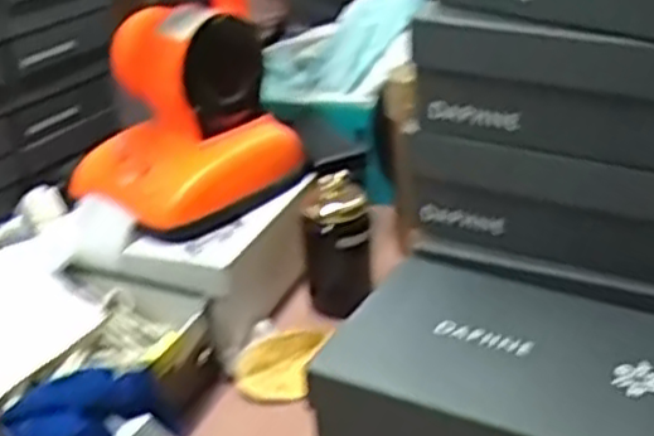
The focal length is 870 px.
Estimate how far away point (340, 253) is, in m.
0.920
